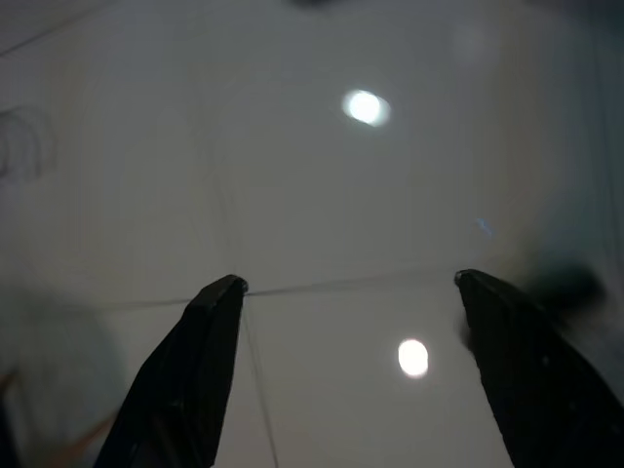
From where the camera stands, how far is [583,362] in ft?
0.239

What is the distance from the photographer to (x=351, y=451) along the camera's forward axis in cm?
81.4

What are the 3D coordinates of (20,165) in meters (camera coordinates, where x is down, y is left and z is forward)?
(-0.167, 0.744, 0.999)

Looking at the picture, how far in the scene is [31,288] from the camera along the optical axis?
3.434 ft

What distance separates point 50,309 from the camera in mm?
1027

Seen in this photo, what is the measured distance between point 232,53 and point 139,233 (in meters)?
0.432

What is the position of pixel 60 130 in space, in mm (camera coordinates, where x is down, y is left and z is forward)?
(-238, 600, 932)

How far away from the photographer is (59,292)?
99.9 cm

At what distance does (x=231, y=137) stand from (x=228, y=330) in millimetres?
773

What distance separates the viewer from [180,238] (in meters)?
0.838

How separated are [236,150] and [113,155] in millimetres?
292

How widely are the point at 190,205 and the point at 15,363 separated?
0.788 metres

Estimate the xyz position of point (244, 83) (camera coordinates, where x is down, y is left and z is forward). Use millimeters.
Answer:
(-306, 148, 821)

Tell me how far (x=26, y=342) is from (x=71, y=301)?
9.90 inches

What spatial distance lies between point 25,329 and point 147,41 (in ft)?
2.740

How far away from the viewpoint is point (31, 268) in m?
1.036

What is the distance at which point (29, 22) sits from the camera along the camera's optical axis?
0.937 meters

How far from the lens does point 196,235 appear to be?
32.67 inches
